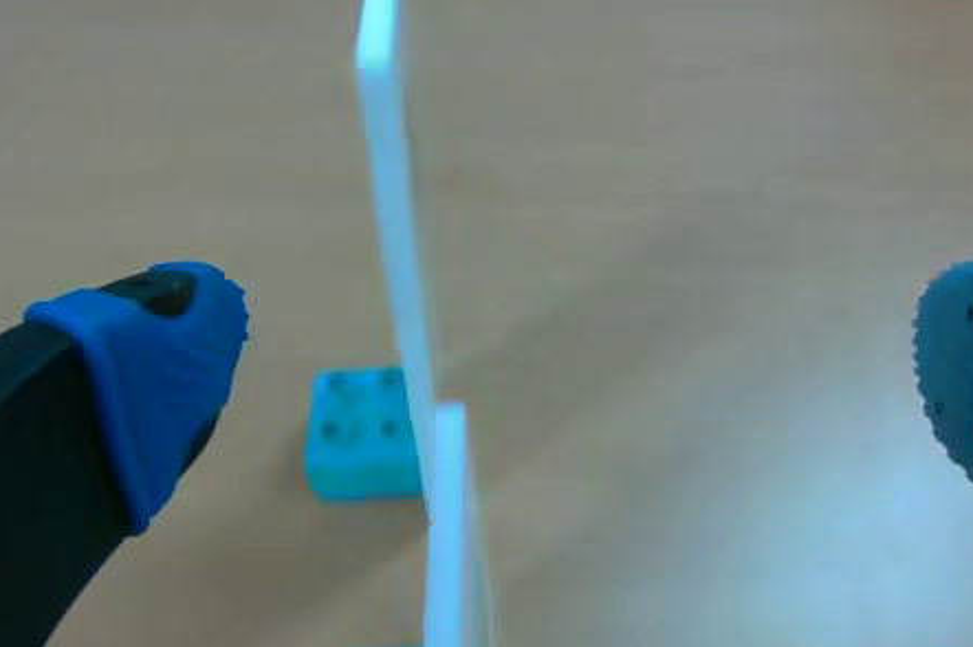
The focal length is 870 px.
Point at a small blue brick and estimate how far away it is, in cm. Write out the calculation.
Position in the image: (362, 452)
Endpoints: (360, 371), (365, 499)
Size in pixels = sqrt((365 - 360)^2 + (499 - 371)^2) = 128 px
Physical size ≈ 3.7 cm
Depth = focal length * physical size / size in pixels = 870 * 3.7 / 128 = 25.1 cm
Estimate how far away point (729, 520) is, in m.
0.250
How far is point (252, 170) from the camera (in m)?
0.361
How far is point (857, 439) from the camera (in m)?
0.269
